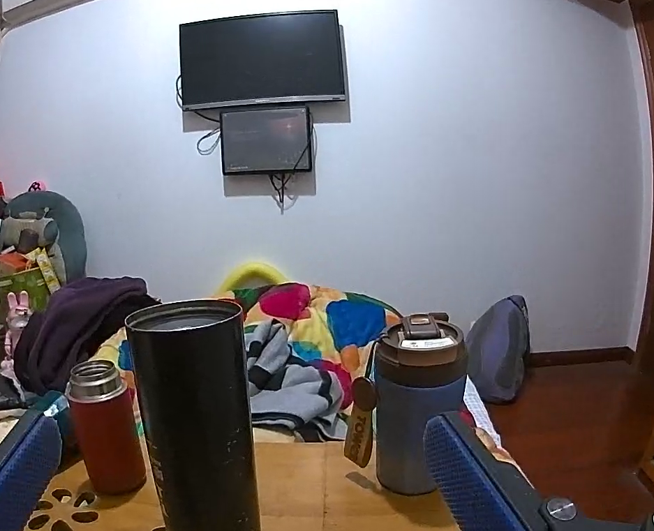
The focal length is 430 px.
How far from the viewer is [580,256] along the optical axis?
200.2 cm

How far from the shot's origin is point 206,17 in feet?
5.832

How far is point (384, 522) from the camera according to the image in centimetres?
32.2

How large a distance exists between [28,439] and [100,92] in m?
2.236

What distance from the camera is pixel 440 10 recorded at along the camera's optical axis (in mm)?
1789

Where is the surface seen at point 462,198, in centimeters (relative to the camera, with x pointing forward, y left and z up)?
(195.6, -64.7, 31.7)

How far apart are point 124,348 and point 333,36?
1.588 meters

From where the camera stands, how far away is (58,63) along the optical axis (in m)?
1.785

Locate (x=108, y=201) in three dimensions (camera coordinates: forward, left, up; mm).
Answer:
(1932, 1071, 337)

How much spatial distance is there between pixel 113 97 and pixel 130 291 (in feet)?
4.125

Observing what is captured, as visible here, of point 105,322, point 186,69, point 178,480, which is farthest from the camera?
point 186,69

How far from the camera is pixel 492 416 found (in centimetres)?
167.0

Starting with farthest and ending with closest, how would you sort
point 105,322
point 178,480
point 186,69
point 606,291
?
point 606,291
point 186,69
point 105,322
point 178,480

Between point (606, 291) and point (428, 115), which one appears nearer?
point (428, 115)

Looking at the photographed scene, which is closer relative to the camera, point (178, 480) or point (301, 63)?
point (178, 480)

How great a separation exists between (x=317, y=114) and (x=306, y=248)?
62.3cm

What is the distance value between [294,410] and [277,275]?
4.577 feet

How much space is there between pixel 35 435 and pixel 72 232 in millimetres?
2110

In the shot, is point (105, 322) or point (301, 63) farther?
point (301, 63)

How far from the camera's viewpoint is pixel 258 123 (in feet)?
6.003

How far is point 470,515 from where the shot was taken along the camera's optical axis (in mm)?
86

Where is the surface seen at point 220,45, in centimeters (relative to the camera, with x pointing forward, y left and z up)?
(176.0, 44.4, 102.3)

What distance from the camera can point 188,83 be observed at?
1.789 metres
